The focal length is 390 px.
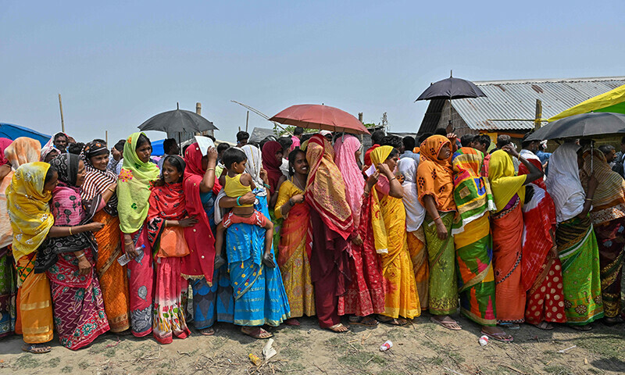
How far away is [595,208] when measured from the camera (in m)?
4.39

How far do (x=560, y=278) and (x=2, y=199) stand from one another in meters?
5.90

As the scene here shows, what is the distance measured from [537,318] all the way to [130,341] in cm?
431

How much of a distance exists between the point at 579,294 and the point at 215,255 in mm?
3939

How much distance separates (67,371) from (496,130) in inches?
550

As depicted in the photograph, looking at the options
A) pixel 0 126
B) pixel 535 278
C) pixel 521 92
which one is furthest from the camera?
pixel 521 92

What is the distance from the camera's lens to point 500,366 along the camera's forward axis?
3535 millimetres

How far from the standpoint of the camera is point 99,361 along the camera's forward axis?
11.3ft

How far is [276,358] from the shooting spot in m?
3.59

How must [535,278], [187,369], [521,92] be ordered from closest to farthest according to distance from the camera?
[187,369] → [535,278] → [521,92]

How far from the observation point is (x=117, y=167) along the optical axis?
257 inches

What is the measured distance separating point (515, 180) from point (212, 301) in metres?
3.43

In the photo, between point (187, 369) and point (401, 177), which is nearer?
point (187, 369)

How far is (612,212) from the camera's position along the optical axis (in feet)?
14.1

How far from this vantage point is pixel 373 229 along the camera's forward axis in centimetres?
419

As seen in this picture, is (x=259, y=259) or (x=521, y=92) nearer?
(x=259, y=259)

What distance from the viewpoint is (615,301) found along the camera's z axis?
14.4 feet

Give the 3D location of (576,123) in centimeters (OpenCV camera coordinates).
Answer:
(275, -67, 402)

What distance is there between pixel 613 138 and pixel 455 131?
16.3ft

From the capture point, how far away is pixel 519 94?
1684cm

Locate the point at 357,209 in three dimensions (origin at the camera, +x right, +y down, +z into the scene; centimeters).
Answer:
(48, 24, 415)

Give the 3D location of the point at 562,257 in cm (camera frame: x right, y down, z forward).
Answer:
(278, 78, 428)
